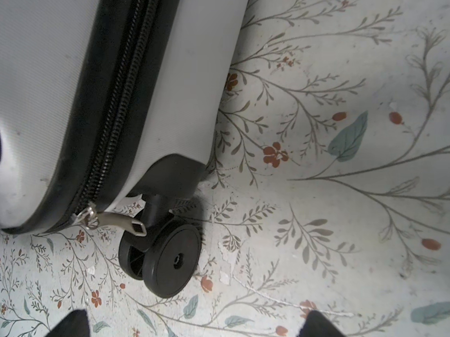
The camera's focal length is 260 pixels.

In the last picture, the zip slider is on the left.
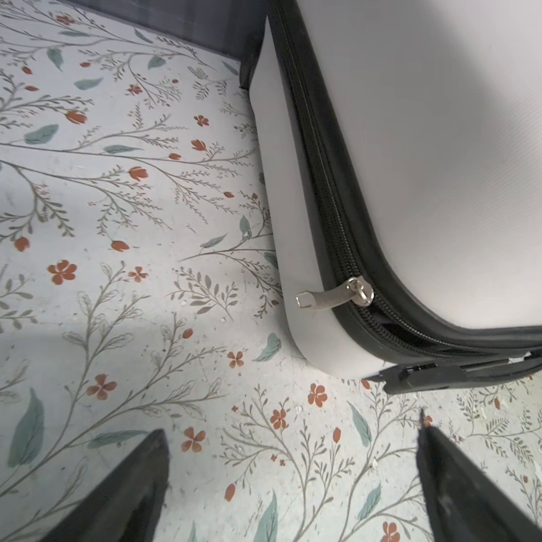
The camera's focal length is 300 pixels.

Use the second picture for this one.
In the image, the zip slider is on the right.
